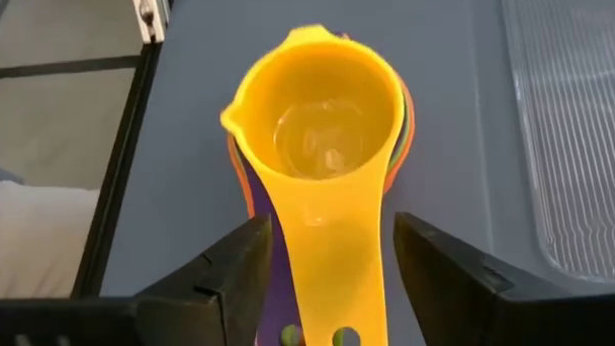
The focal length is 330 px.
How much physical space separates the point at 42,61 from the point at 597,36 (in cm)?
41.1

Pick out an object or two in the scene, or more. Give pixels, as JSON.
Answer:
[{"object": "yellow handle", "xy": [327, 287]}, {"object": "yellow measuring cup", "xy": [322, 136]}]

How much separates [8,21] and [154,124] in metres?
0.23

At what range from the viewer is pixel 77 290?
0.640ft

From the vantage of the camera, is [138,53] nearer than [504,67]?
No

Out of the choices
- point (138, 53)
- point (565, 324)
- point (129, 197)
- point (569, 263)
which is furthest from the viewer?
point (138, 53)

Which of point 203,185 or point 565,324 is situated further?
point 203,185

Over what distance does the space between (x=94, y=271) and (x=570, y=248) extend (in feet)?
0.86

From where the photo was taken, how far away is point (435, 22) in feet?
0.72

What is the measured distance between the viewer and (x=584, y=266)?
0.15 metres

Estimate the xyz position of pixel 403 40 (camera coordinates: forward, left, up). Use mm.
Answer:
(220, -64, 88)

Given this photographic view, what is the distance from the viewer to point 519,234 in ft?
0.53

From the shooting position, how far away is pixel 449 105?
19.6 cm

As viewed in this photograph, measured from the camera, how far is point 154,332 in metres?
0.04

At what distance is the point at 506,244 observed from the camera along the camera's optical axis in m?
0.16

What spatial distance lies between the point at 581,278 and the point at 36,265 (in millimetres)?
305

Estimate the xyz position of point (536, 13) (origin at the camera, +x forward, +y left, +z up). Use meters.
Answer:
(0.208, -0.146, 0.102)

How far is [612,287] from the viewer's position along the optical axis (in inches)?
5.79
